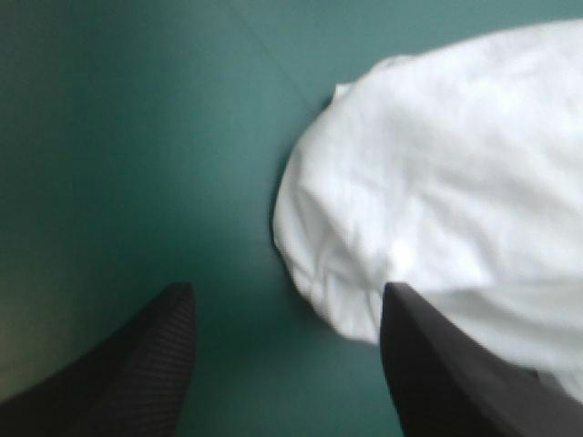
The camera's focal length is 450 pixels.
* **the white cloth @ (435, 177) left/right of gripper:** right
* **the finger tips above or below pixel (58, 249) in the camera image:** below
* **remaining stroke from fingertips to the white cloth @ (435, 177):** 5.2 centimetres
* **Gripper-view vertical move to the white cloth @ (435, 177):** up
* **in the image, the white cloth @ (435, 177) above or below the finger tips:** above
